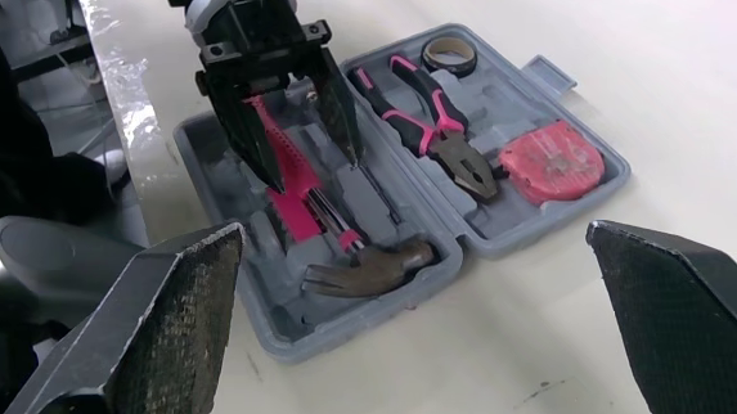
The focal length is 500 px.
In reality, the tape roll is 41 mm wide.
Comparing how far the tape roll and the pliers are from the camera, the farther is the tape roll.
